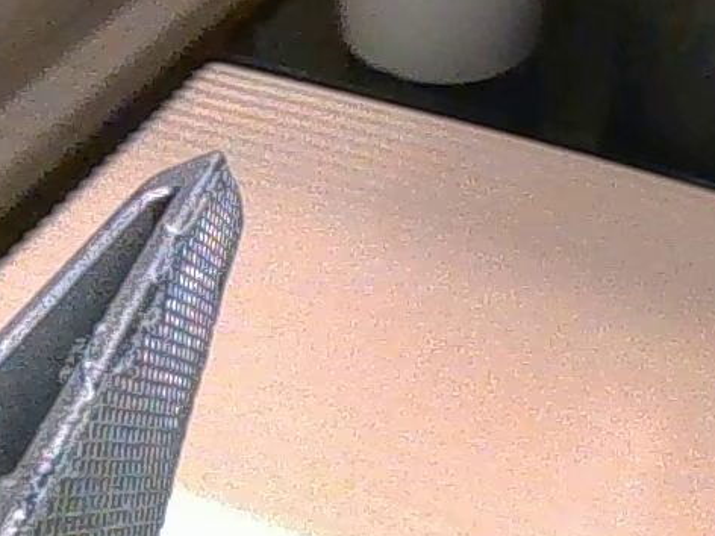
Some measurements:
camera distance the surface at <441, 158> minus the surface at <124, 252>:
6.3 inches
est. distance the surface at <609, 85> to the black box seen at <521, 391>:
4.7 inches
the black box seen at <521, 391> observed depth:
8.3 inches
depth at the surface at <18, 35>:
12.5 inches
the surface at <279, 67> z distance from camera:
11.9 inches
